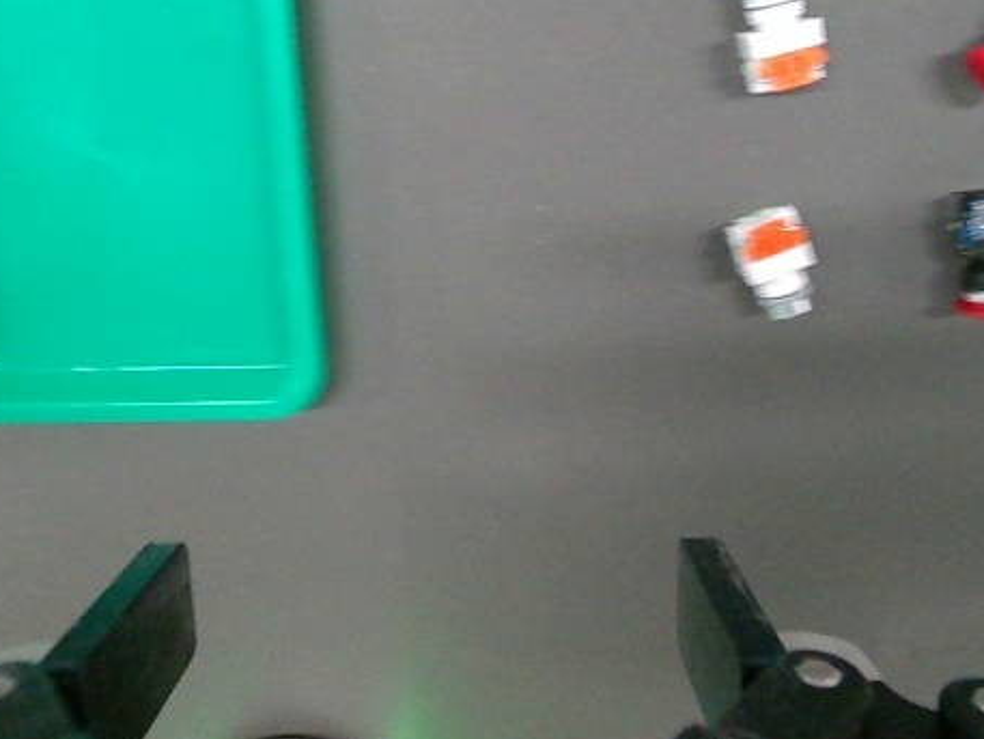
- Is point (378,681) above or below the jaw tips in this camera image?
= below
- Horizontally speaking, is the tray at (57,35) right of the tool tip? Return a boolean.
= false
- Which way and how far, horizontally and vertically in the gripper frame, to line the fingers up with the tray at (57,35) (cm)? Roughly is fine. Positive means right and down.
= (-24, -18)
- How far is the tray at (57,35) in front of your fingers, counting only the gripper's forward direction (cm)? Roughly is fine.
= 33
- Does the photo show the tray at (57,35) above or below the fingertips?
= above
